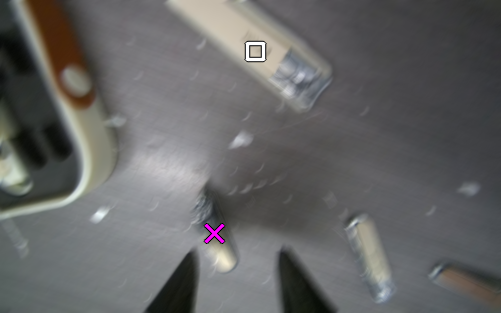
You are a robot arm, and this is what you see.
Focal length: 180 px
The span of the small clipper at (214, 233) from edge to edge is 0.017 m.
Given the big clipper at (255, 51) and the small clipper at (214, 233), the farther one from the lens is the small clipper.
